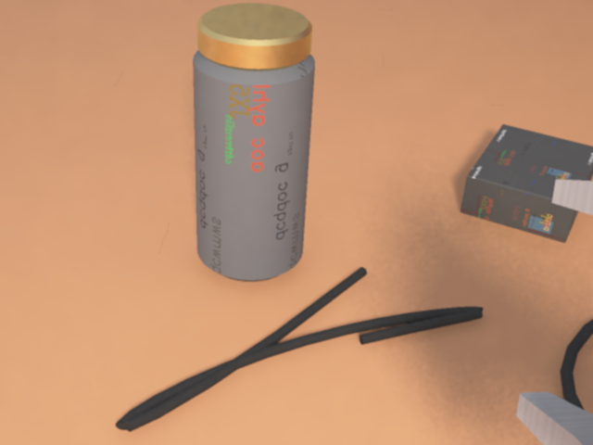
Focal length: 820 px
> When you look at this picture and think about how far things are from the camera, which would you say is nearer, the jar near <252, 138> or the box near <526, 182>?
Comparing how far the jar near <252, 138> and the box near <526, 182> are from the camera, the nearer is the jar.
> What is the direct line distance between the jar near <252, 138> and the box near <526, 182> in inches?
Taking depth into account, the jar near <252, 138> and the box near <526, 182> are 7.7 inches apart.
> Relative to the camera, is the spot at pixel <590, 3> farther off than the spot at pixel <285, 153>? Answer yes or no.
Yes.
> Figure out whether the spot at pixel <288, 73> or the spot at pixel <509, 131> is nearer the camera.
Measured from the camera, the closer of the spot at pixel <509, 131> and the spot at pixel <288, 73> is the spot at pixel <288, 73>.
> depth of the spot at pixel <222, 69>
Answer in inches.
The distance from the camera to the spot at pixel <222, 69> comes out to 15.0 inches.
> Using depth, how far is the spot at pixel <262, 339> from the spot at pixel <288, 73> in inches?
Taking depth into account, the spot at pixel <262, 339> and the spot at pixel <288, 73> are 5.1 inches apart.
